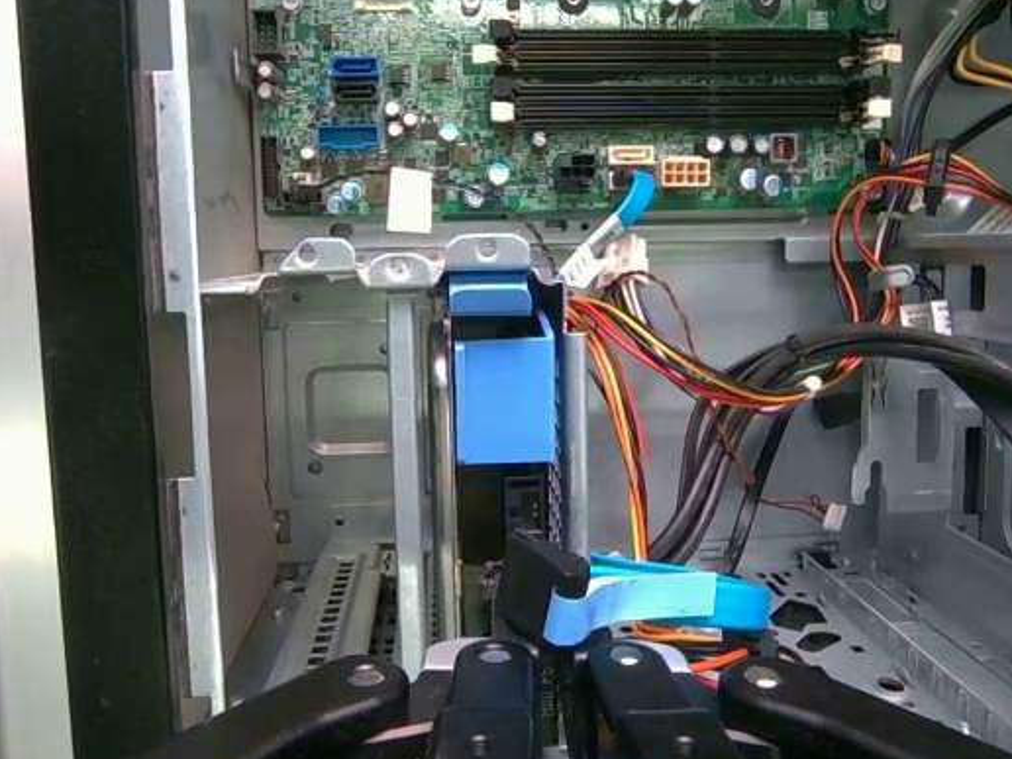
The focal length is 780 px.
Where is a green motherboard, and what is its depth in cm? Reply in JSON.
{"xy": [532, 20], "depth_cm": 29.4}
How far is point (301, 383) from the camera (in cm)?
31.5
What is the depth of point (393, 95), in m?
0.293
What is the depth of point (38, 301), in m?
0.138
